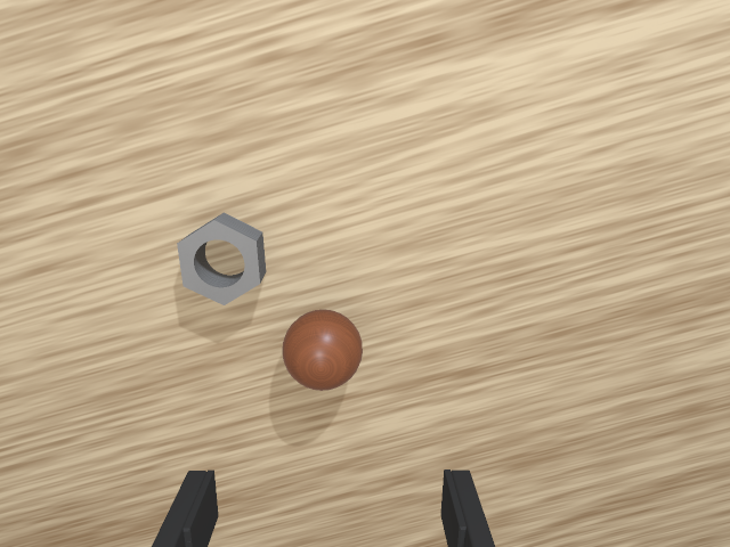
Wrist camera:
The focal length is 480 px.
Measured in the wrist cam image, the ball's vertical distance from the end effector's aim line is 1.0 centimetres up.
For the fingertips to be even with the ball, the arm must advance 8.3 centimetres.
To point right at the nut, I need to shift 6.6 centimetres left and 3.9 centimetres up.
